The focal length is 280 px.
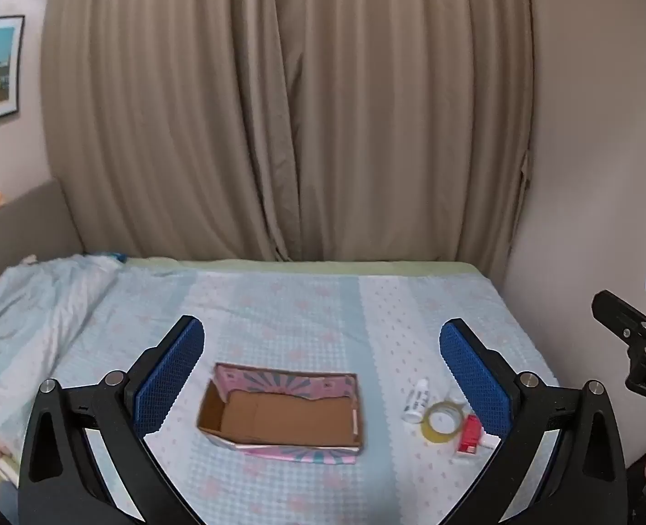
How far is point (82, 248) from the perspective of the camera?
1.031 metres

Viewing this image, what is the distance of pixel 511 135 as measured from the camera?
79.1cm

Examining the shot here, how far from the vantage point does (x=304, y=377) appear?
1.884 ft

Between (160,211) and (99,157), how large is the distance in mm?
388

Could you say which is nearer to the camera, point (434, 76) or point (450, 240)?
point (434, 76)

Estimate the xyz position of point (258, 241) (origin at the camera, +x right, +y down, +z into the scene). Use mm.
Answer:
(-246, -77, 1049)

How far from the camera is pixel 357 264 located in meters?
1.126

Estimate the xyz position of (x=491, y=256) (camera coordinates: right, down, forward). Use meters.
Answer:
(0.733, -0.017, 1.064)

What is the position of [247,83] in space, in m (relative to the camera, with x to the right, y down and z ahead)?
(-0.248, -0.581, 0.757)

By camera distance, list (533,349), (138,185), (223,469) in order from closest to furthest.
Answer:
(223,469) → (533,349) → (138,185)

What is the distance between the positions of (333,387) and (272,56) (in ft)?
3.131

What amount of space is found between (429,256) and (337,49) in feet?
2.780

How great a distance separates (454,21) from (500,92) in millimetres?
299

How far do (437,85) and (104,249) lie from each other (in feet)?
5.214

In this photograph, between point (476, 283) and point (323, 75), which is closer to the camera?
point (323, 75)

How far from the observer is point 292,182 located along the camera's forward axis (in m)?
0.966

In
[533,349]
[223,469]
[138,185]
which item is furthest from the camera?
[138,185]

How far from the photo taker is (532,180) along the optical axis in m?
0.815

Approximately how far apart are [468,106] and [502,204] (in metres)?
0.424

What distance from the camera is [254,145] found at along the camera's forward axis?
0.859 metres

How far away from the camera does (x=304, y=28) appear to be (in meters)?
0.668

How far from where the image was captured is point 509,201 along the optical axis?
2.947 feet

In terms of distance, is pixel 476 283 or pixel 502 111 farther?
pixel 476 283
